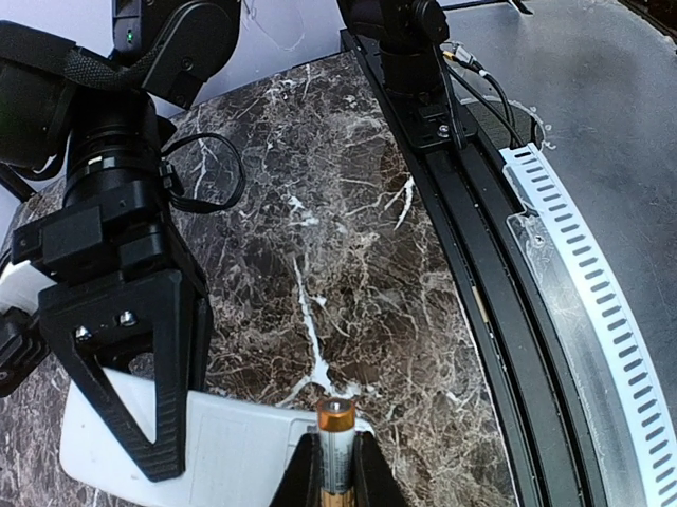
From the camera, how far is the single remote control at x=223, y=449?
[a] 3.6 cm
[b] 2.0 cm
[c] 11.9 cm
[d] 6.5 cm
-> c
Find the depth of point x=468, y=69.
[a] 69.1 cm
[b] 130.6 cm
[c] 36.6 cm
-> c
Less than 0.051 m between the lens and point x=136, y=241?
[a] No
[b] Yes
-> a
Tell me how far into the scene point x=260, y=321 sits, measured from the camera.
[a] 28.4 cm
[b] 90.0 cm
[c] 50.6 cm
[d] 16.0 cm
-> a
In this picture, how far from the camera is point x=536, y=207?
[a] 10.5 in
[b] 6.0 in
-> a
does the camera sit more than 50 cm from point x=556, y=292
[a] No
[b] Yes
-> a
